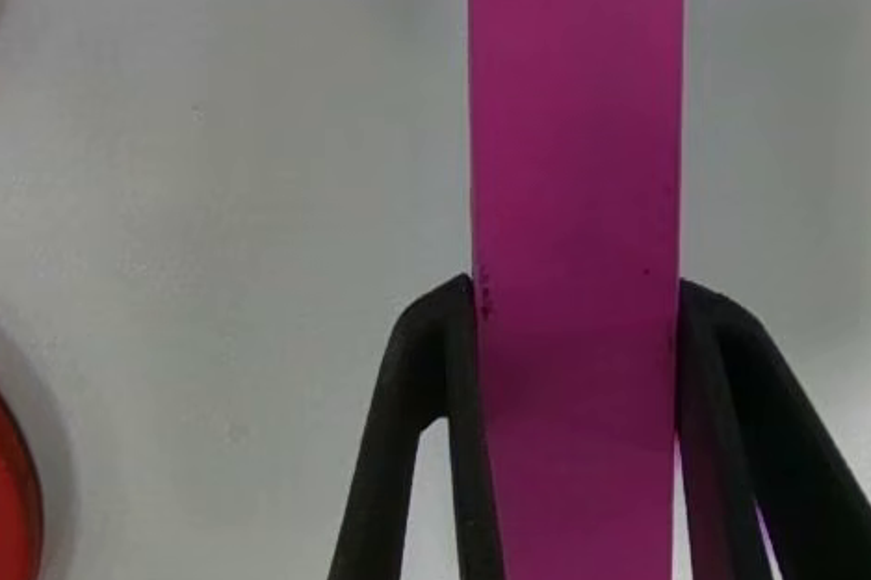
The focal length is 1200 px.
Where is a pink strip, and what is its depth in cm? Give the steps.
Position in the image: (576, 86)
Edges: (476, 303), (678, 303)
Apparent size = 678 - 476 = 202 px
Physical size ≈ 2.0 cm
Depth = focal length · physical size / apparent size = 1200 · 2.0 / 202 = 11.9 cm
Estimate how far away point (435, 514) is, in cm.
16.5
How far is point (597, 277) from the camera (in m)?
0.12
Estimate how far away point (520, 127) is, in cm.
11.6
